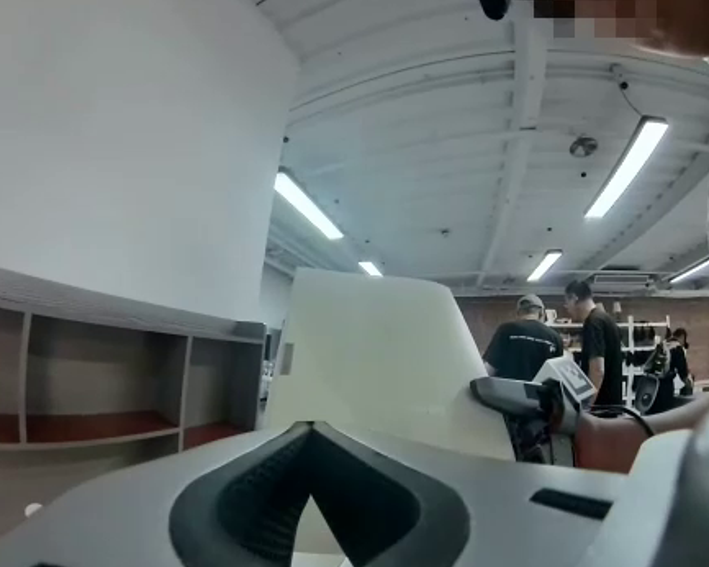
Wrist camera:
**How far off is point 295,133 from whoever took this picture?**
Approx. 7.0 ft

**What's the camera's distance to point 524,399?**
Approx. 0.8 ft

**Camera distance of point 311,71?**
Approx. 5.0 ft

